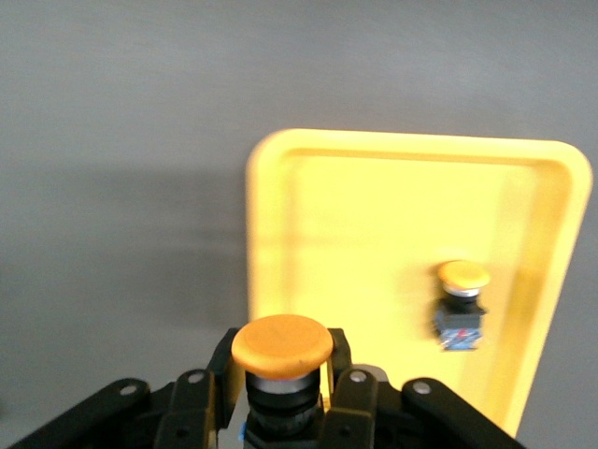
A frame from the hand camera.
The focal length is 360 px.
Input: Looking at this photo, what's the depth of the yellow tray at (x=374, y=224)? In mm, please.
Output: ~324 mm
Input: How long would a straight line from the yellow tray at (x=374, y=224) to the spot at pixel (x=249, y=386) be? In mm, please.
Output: ~217 mm
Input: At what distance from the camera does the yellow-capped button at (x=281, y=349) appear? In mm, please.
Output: ~132 mm
